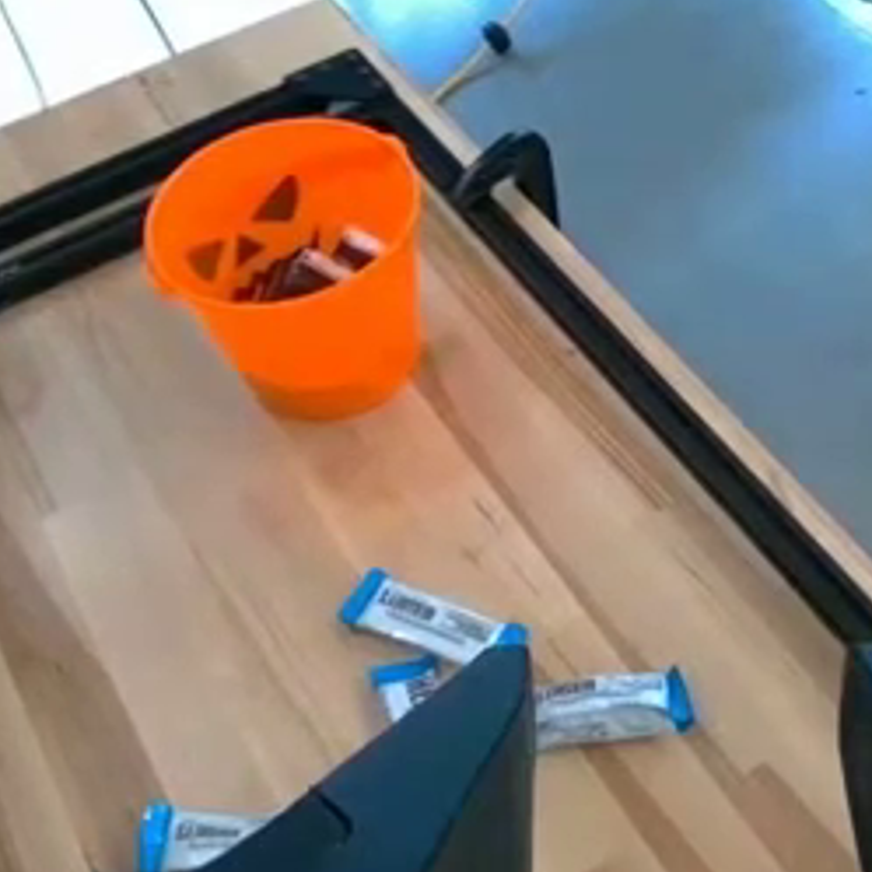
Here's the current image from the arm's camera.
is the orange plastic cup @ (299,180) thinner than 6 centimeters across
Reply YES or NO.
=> NO
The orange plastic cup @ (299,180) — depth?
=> Roughly 67.4 centimeters
